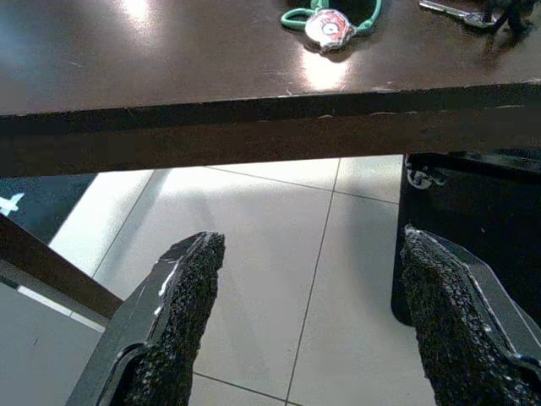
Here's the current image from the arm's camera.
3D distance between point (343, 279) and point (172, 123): 76.6 cm.
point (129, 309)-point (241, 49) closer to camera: Point (129, 309).
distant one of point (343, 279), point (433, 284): Point (343, 279).
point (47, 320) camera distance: 43.3 cm.
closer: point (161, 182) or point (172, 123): Point (172, 123).
